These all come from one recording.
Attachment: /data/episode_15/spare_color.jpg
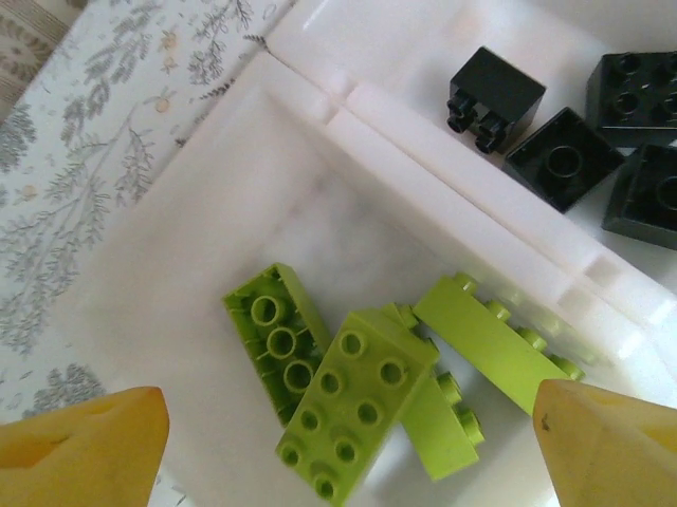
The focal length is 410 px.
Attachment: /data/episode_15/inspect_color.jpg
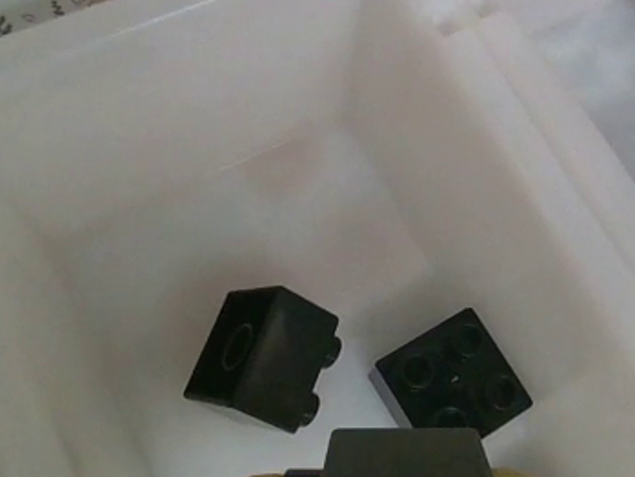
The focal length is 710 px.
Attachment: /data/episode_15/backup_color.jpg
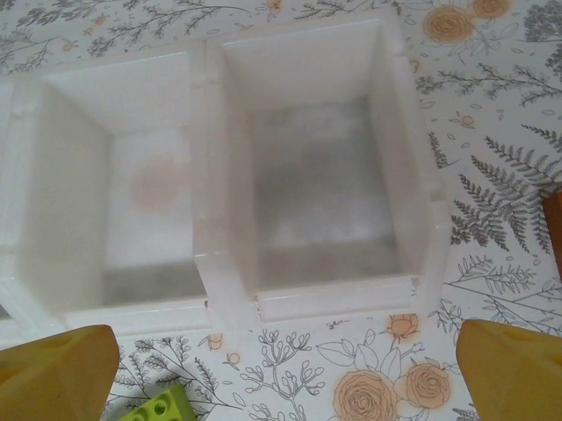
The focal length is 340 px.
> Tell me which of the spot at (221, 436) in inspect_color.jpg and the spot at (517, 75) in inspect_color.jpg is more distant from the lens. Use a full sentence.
Comparing the spot at (221, 436) in inspect_color.jpg with the spot at (517, 75) in inspect_color.jpg, the object at greater depth is the spot at (221, 436) in inspect_color.jpg.
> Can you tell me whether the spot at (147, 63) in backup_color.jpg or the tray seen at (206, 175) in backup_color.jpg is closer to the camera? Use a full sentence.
Comparing the spot at (147, 63) in backup_color.jpg with the tray seen at (206, 175) in backup_color.jpg, the nearer to the camera is the tray seen at (206, 175) in backup_color.jpg.
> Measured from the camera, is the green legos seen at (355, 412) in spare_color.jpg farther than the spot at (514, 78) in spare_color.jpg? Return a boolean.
False
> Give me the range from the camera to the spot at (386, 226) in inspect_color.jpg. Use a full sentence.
The spot at (386, 226) in inspect_color.jpg lies at roughly 221 mm from the camera.
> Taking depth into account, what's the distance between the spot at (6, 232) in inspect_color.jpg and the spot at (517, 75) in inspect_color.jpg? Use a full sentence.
The actual distance between the spot at (6, 232) in inspect_color.jpg and the spot at (517, 75) in inspect_color.jpg is close to 116 mm.
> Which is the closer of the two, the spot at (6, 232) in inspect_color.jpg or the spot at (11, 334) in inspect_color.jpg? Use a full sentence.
The nearer to the camera, of the spot at (6, 232) in inspect_color.jpg and the spot at (11, 334) in inspect_color.jpg, is the spot at (11, 334) in inspect_color.jpg.
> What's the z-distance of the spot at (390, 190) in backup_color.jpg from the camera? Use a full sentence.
From the lens, the spot at (390, 190) in backup_color.jpg is about 241 mm away.
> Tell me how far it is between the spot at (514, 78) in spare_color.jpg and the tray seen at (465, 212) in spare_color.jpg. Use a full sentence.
Taking depth into account, the spot at (514, 78) in spare_color.jpg and the tray seen at (465, 212) in spare_color.jpg are 80 mm apart.
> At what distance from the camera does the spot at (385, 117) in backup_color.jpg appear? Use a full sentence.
Measured from the camera, the spot at (385, 117) in backup_color.jpg is 228 mm away.
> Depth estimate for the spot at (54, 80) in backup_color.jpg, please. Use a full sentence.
The estimated depth of the spot at (54, 80) in backup_color.jpg from the camera is 226 mm.
